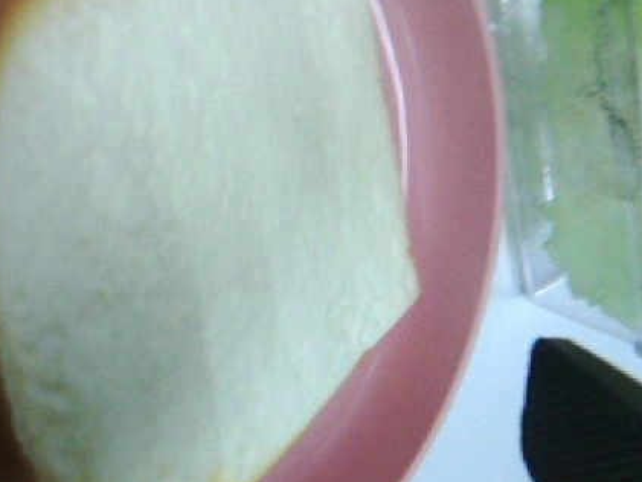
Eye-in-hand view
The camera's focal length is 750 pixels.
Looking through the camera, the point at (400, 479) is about 8.2 inches away.
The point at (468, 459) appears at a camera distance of 10.8 inches.
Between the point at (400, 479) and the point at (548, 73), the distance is 5.1 inches.
